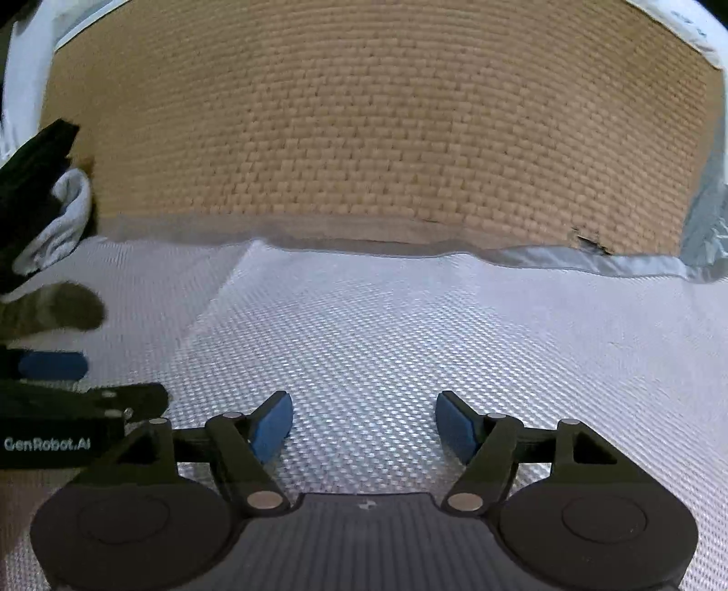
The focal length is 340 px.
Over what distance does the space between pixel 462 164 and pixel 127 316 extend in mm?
326

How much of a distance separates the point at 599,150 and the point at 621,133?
1.68 inches

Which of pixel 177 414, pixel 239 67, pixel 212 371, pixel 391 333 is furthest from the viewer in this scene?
pixel 239 67

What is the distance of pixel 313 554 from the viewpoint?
0.044 m

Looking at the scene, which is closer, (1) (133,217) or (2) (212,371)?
(2) (212,371)

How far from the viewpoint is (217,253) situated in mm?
294

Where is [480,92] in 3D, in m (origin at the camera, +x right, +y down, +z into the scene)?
(0.110, -0.226, 0.269)

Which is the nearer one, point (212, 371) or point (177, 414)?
point (177, 414)

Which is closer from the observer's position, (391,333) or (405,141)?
(391,333)

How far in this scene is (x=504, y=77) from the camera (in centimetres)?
25.7

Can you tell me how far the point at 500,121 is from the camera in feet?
0.908

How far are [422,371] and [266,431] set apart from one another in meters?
0.100

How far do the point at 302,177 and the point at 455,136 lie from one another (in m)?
0.158

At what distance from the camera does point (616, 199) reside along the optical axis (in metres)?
0.281

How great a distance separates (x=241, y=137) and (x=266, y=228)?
0.369 ft

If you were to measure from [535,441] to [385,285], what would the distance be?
18.1cm

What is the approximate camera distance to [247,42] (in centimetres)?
26.9

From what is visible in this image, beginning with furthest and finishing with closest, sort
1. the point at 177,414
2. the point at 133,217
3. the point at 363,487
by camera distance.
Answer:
the point at 133,217 > the point at 177,414 > the point at 363,487

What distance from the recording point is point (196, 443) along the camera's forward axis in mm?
78

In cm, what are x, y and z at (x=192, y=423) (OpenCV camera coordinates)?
(-8.6, 5.0, 14.4)

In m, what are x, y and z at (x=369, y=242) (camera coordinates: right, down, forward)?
(0.000, -0.072, 0.312)

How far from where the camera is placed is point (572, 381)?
0.169 meters

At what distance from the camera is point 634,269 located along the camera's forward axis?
0.887ft
